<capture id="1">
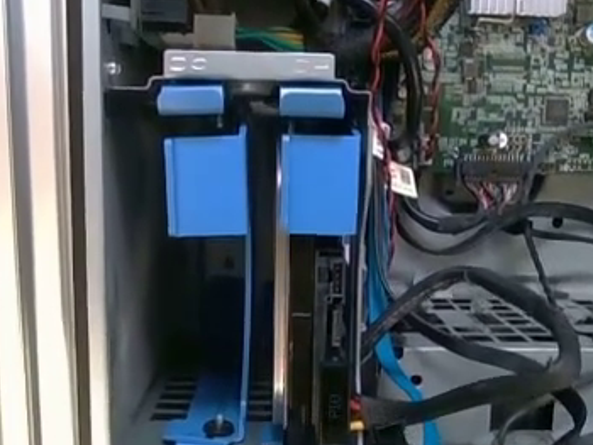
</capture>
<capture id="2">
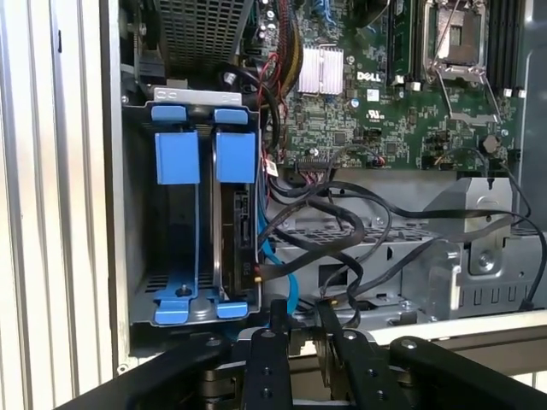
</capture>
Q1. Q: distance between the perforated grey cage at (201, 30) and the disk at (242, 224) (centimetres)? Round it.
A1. 13

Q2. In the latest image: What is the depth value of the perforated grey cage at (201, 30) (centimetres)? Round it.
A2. 21

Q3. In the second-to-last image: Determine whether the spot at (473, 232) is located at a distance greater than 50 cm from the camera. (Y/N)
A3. N

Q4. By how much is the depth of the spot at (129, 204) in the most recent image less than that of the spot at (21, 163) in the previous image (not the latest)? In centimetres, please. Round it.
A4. 15

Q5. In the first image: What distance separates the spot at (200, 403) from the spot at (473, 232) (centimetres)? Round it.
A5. 16

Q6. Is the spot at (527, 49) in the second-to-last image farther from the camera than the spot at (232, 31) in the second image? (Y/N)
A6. Y

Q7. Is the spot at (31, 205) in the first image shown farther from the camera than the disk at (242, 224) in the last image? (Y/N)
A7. Y

